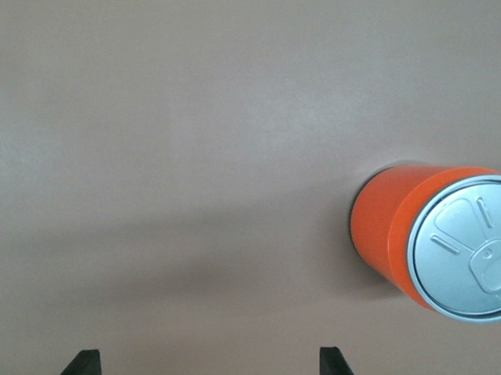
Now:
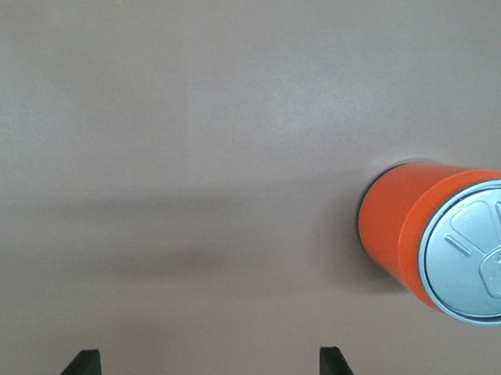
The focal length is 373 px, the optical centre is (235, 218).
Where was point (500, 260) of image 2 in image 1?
[489, 255]
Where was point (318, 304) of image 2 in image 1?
[320, 315]
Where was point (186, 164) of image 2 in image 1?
[176, 188]
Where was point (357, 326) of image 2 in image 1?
[362, 333]
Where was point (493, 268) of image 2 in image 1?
[483, 264]
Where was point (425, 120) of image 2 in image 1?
[405, 123]
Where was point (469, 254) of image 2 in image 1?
[458, 252]
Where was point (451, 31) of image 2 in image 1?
[420, 35]
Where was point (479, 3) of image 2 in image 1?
[443, 7]
